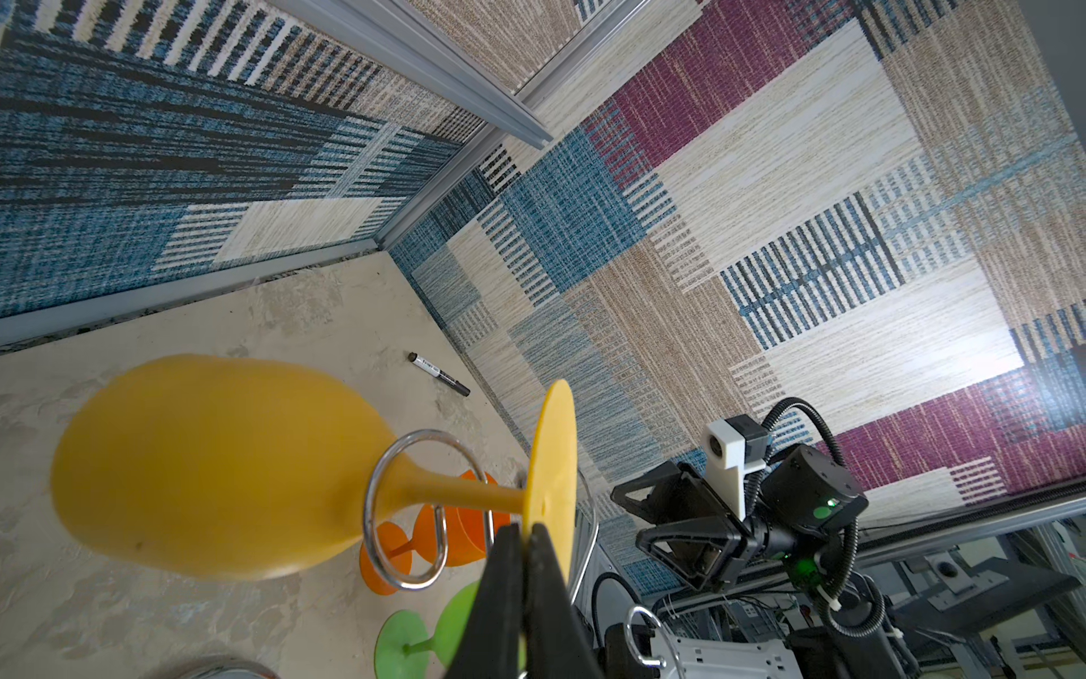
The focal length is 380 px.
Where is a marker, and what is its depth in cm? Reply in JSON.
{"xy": [416, 359], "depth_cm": 67.1}
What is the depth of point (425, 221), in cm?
78.9
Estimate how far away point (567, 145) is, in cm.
67.0
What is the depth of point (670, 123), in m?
0.616
